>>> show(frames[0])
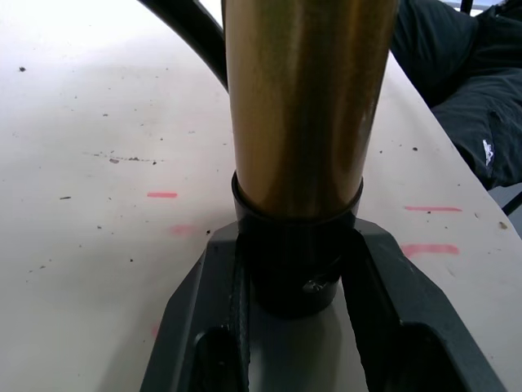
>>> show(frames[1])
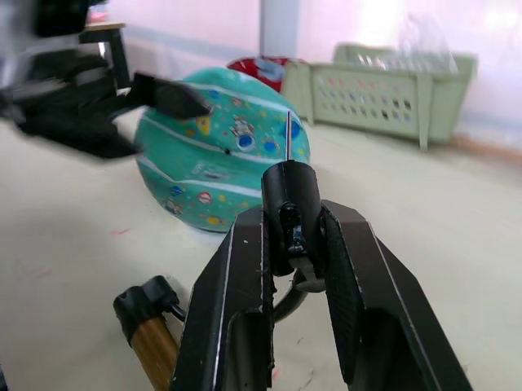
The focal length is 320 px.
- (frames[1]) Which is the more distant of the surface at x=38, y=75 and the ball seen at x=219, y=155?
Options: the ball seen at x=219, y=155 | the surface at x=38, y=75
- the ball seen at x=219, y=155
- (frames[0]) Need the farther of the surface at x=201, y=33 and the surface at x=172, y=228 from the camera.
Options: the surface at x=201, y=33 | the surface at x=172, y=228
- the surface at x=172, y=228
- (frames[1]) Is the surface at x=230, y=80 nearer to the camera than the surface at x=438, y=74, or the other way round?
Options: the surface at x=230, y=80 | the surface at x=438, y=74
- the surface at x=230, y=80
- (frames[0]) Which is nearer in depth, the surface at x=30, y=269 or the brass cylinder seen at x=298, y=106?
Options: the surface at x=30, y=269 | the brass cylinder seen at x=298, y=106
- the brass cylinder seen at x=298, y=106
